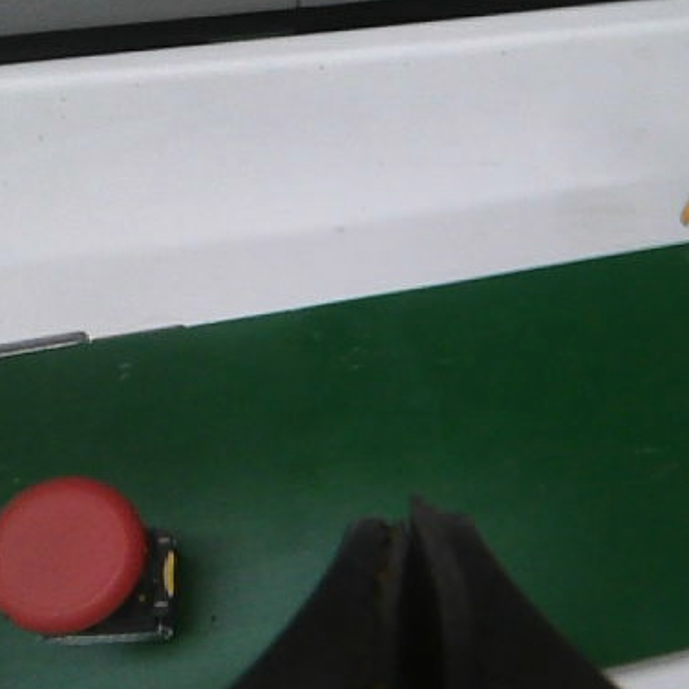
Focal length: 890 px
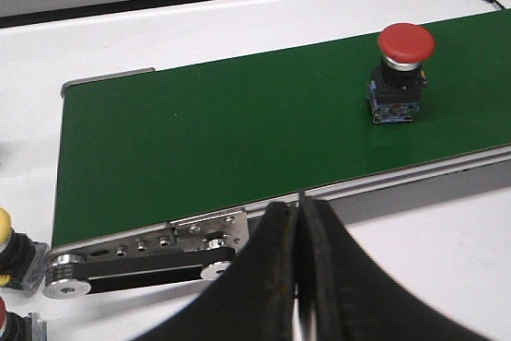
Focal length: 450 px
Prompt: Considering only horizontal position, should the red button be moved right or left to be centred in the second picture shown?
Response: Left

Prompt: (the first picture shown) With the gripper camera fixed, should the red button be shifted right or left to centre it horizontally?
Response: Right

